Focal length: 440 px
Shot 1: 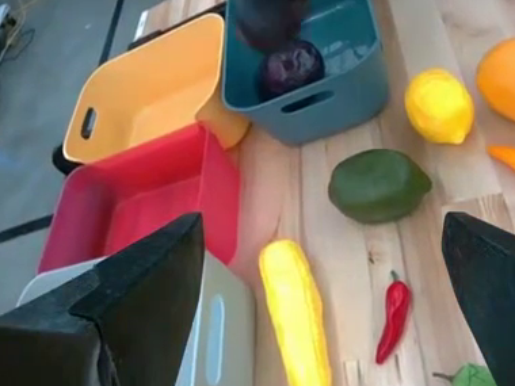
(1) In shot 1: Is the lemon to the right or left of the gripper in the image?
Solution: right
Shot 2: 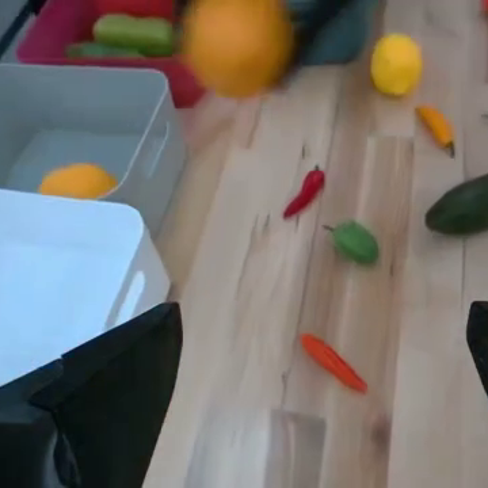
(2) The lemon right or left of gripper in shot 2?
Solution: right
